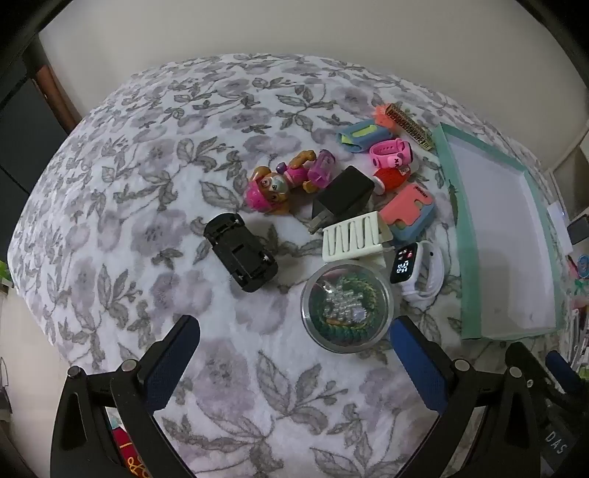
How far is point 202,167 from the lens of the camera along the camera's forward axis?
0.24m

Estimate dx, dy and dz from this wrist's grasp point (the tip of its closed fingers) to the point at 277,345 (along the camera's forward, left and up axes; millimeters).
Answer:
(42, 13, -40)

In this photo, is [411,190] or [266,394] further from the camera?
[411,190]

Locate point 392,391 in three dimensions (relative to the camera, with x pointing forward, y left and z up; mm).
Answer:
(155, -86, -120)

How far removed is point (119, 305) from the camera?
179 millimetres

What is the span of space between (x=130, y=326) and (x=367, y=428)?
0.24 meters

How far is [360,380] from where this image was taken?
0.16m

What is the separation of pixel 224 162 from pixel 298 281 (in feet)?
0.53

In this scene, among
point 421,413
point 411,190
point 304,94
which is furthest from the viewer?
point 304,94

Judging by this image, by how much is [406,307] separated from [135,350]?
10.23 inches

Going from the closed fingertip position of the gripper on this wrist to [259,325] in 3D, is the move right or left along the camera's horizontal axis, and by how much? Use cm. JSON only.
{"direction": "left", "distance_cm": 2.8}

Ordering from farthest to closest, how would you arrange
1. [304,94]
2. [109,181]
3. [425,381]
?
[304,94], [109,181], [425,381]

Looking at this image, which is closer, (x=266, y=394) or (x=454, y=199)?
(x=266, y=394)

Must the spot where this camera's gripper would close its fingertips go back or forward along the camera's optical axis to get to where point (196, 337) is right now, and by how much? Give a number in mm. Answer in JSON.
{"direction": "back", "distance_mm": 29}

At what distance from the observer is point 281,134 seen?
0.841 feet

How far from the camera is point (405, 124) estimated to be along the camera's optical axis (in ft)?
0.78

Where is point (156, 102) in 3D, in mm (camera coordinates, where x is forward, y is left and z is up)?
(312, 271, 299)

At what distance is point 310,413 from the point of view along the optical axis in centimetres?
15.0

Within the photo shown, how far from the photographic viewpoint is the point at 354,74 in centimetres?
32.9

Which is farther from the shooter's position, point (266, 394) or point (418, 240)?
point (418, 240)

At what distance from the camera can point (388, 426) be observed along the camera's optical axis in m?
0.14

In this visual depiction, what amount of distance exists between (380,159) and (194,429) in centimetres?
31.9

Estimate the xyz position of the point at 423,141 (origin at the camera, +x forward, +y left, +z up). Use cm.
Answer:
(24.5, -17.8, 15.2)

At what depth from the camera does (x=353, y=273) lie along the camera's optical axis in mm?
169

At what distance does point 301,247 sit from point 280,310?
0.06 metres

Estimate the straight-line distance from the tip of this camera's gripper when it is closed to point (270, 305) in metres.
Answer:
0.06

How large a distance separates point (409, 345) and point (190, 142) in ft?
1.04
